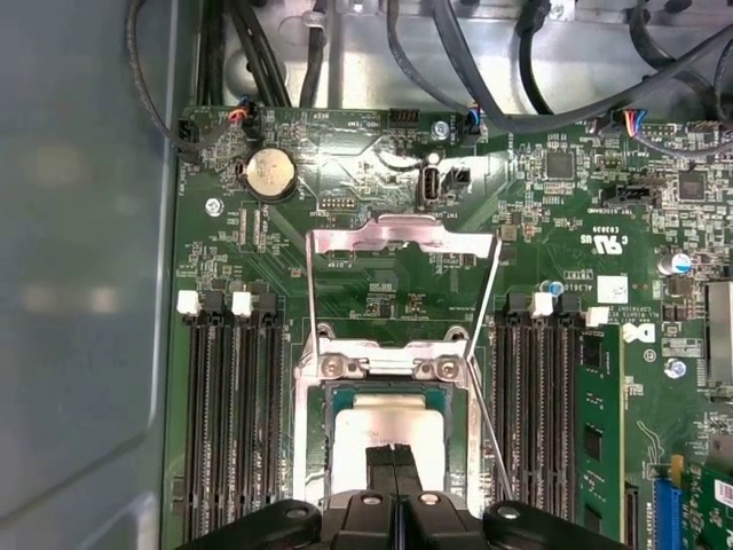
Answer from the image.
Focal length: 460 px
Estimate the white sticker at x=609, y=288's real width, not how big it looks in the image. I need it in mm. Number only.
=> 13
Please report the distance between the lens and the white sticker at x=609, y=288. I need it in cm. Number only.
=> 19.1
